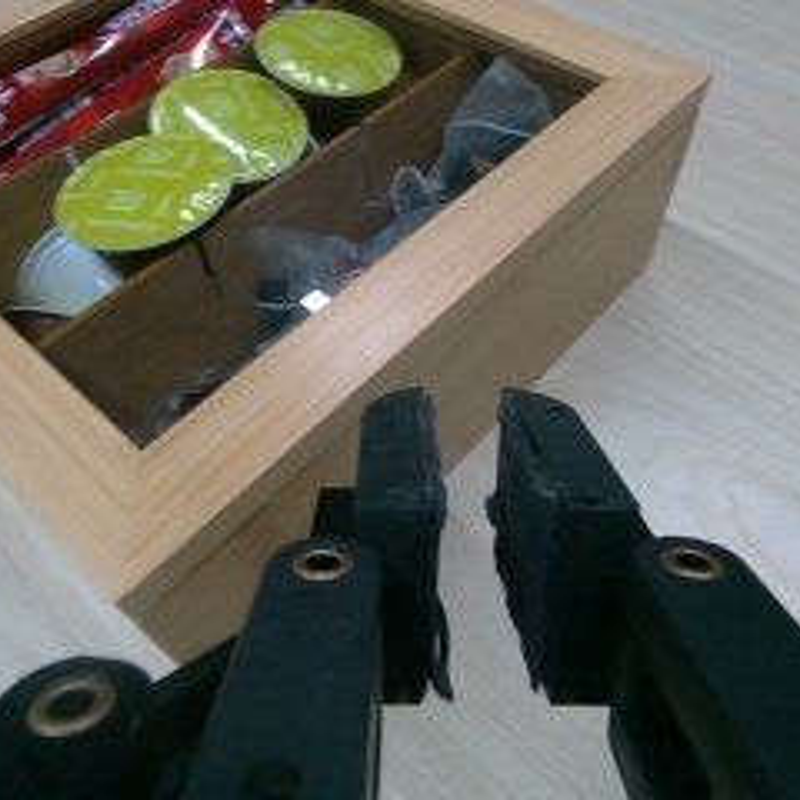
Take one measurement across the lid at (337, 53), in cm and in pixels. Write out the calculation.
True size ≈ 5.2 cm
Opposite edges: (258, 53), (398, 53)
Size in pixels = 398 - 258 = 140 px
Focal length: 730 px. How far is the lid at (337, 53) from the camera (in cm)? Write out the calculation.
Distance = focal length · true size / size in pixels = 730 · 5.2 / 140 = 27.1 cm
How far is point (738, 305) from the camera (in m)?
0.29
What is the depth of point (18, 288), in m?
0.24
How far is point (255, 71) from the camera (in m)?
0.27
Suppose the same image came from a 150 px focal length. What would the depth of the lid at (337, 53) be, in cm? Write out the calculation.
Distance = focal length · true size / size in pixels = 150 · 5.2 / 140 = 5.6 cm
